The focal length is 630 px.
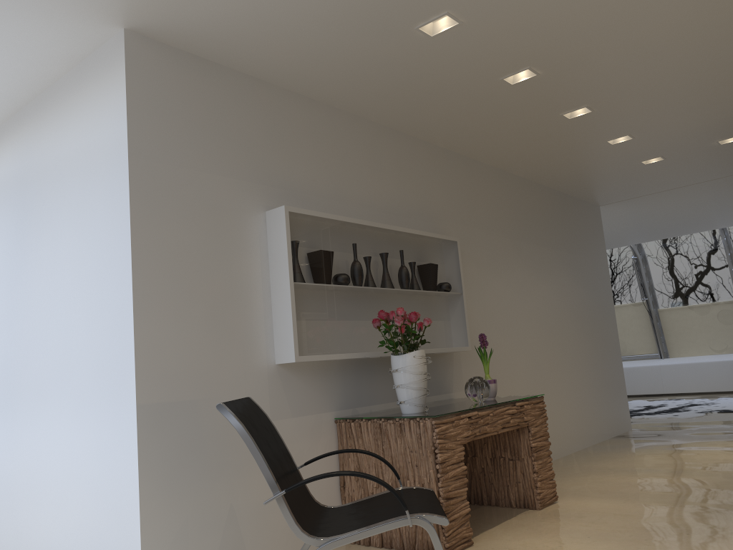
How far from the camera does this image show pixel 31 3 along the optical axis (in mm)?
3033

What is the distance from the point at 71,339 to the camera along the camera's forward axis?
349 cm

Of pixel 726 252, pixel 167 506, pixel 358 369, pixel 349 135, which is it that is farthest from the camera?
pixel 726 252

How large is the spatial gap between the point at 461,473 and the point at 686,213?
7.37 metres

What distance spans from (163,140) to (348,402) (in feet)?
6.48

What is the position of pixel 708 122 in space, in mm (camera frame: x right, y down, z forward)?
(2981, -1327, 5536)

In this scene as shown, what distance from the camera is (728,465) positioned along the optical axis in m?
5.23

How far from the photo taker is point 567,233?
7.41m

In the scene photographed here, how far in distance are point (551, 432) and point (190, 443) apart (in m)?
4.16

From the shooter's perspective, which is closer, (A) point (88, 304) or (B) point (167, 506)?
(B) point (167, 506)

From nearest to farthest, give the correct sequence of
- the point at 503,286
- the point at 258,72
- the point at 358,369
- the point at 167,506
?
the point at 167,506, the point at 258,72, the point at 358,369, the point at 503,286

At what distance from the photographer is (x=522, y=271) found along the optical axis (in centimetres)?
637

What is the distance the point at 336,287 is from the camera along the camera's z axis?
398 centimetres

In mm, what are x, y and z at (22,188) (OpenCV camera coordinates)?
(-2193, -550, 4048)

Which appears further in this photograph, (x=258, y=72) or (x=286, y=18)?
(x=258, y=72)

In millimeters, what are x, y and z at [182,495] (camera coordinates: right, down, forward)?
(-906, 1090, 3133)

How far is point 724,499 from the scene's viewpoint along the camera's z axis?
4148 mm

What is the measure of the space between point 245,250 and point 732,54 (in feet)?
11.3

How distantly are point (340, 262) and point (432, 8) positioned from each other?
5.19 feet

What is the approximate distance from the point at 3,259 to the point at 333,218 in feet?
7.20

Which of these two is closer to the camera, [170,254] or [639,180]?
[170,254]

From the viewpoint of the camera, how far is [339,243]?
4073 millimetres

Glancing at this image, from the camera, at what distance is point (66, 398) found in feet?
11.5
